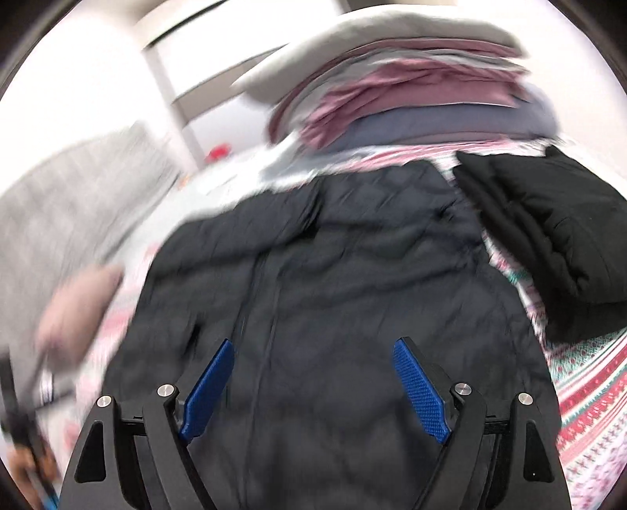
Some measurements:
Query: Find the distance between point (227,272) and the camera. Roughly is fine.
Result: 36 centimetres
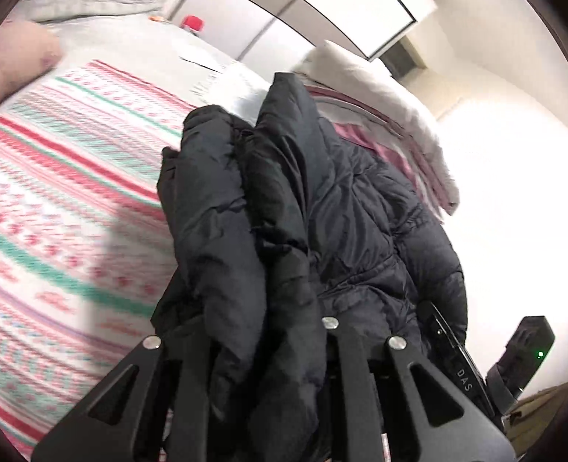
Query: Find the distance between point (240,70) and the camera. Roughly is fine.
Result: 94 centimetres
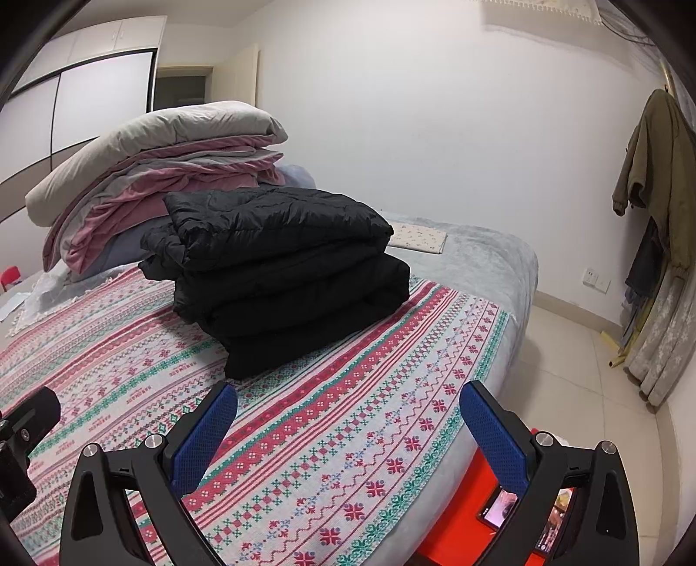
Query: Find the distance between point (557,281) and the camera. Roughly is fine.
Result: 124 centimetres
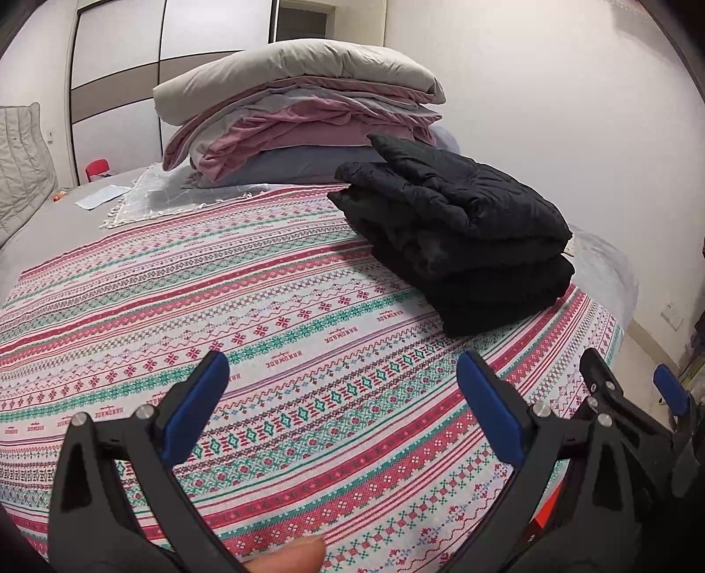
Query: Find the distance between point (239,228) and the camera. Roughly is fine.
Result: 50 centimetres
